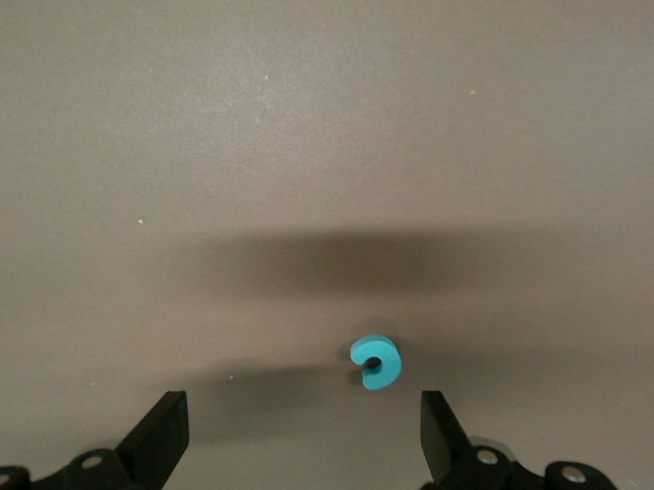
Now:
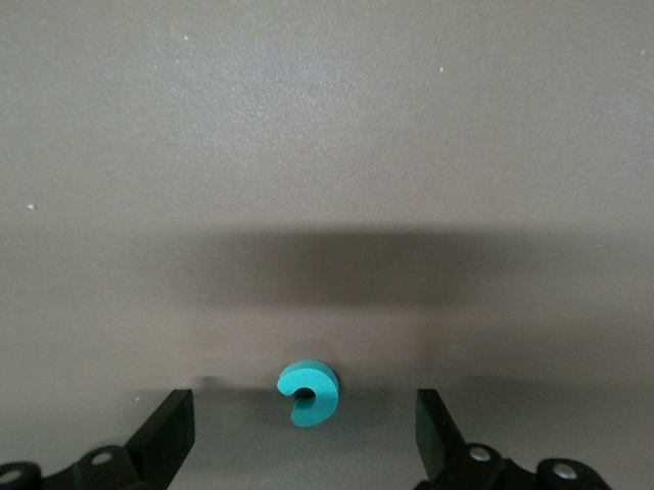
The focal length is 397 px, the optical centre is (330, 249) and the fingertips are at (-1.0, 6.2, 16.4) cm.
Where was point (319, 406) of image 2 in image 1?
[385, 372]
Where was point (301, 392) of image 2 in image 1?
[371, 361]
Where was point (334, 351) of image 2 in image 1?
[393, 326]
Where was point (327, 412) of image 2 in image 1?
[392, 376]
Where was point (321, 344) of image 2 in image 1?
[382, 320]
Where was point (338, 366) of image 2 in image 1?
[398, 338]
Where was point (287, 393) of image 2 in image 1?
[359, 362]
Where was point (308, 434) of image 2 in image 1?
[375, 397]
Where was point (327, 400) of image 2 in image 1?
[392, 366]
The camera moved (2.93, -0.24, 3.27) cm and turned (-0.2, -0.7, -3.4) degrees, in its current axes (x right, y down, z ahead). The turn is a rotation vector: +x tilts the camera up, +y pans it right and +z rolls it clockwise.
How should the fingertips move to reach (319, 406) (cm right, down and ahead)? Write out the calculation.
Match in image 1: (385, 372)
Lens distortion: small
With the camera's turn undone = (385, 372) rotated by (0.2, 0.7, 3.4) degrees = (383, 374)
Disparity in x = 383 - 319 = 64 px
Pixels from centre = 383 - 330 = 53 px
Depth = (focal length * move right - pixels from centre * move ahead) / disparity = (397 * 2.93 - 53 * 3.27) / 64 = (1163.21 - 173.31) / 64 = 989.9 / 64 = 15.5 cm
Right of the camera = (x - centre x) * depth / focal length = (319 - 330) * 15.5 / 397 = -0.4 cm
Down from the camera = (y - centre y) * depth / focal length = (406 - 249) * 15.5 / 397 = 6.1 cm
Offset = (right, down, depth) - fingertips = (-0.4, 6.1, 15.5) - (-1.0, 6.2, 16.4) = (0.6, -0.1, -0.9) cm
Between the fingers? yes
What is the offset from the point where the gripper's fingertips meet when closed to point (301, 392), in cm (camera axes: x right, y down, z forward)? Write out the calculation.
Match in image 1: (371, 361)
Lens distortion: small
With the camera's turn undone = (371, 361) rotated by (0.2, 0.7, 3.4) degrees = (369, 362)
Disparity in x = 369 - 301 = 68 px
Pixels from centre = 369 - 330 = 39 px
Depth = (focal length * move right - pixels from centre * move ahead) / disparity = (397 * 2.93 - 39 * 3.27) / 68 = (1163.21 - 127.53) / 68 = 1035.68 / 68 = 15.2 cm
Right of the camera = (x - centre x) * depth / focal length = (301 - 330) * 15.2 / 397 = -1.1 cm
Down from the camera = (y - centre y) * depth / focal length = (392 - 249) * 15.2 / 397 = 5.5 cm
Offset = (right, down, depth) - fingertips = (-1.1, 5.5, 15.2) - (-1.0, 6.2, 16.4) = (-0.1, -0.7, -1.2) cm
Between the fingers? yes
